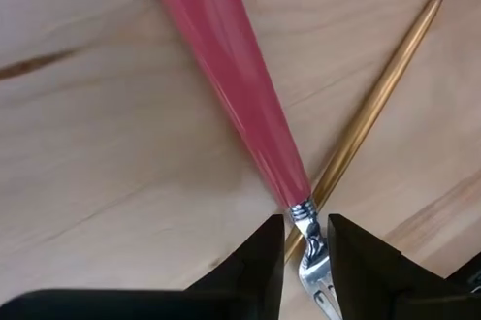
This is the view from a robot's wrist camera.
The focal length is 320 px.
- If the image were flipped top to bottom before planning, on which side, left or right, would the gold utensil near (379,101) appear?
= right
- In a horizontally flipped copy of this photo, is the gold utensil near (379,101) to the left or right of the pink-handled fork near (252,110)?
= left
